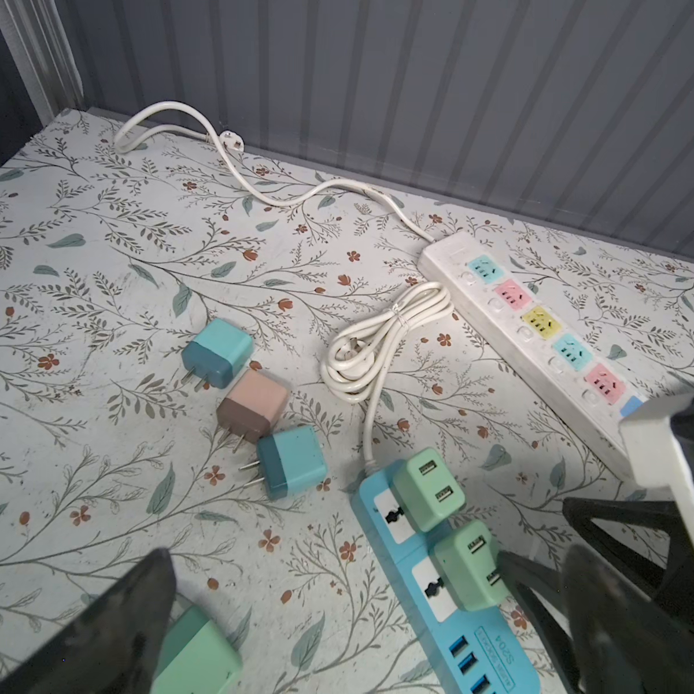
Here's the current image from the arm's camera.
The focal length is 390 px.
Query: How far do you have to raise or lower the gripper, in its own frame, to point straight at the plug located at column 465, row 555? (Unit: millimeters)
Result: down by 119 mm
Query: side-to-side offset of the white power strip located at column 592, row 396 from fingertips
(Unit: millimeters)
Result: right by 222 mm
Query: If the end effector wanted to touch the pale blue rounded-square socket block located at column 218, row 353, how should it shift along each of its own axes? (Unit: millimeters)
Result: left by 121 mm / down by 63 mm / forward by 230 mm
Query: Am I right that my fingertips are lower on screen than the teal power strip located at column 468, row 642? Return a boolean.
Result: false
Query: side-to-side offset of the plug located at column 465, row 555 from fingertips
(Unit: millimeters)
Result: right by 60 mm
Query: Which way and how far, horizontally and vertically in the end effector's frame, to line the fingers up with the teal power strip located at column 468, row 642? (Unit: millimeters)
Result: right by 66 mm / down by 180 mm
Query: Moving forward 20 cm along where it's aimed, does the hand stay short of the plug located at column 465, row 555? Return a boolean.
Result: false
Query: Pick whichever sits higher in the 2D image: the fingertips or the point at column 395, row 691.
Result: the fingertips
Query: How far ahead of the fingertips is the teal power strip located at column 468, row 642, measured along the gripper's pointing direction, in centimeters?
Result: 8 cm
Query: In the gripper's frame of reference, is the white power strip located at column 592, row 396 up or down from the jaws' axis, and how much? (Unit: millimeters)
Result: down by 122 mm
